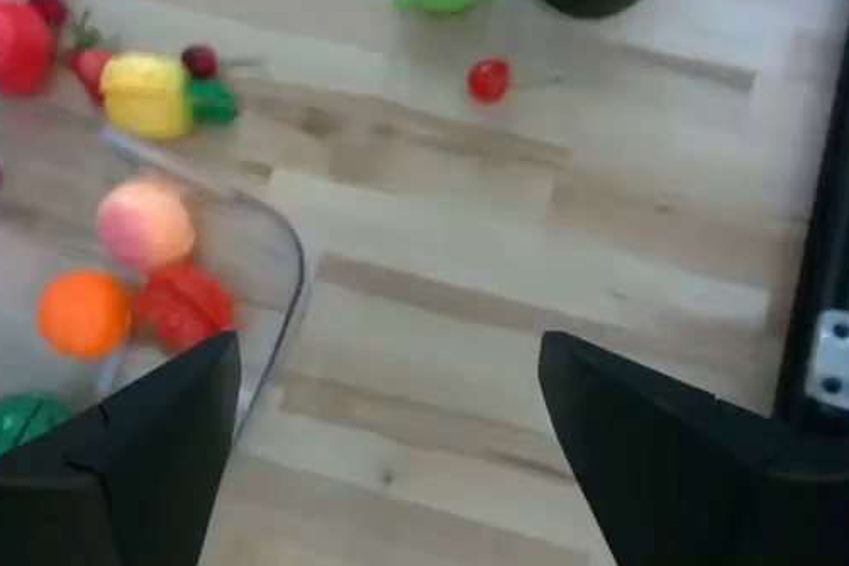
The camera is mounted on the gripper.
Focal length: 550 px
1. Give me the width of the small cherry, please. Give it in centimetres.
3cm.
